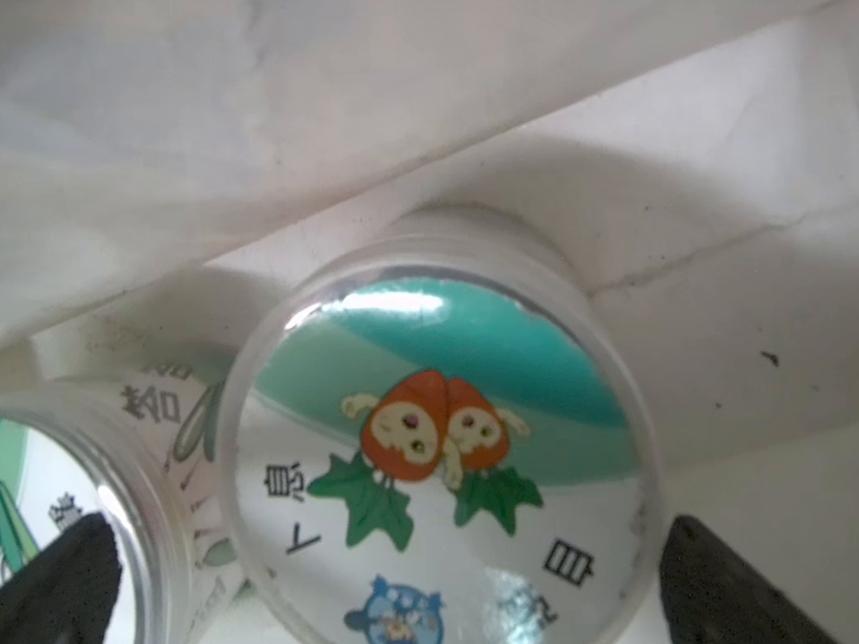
<question>What left/right and up/down correction puts the tallest jar at pixel (443, 482) dead ahead of the jaws? Spell it out.</question>
<answer>Right one centimetre, up zero centimetres</answer>
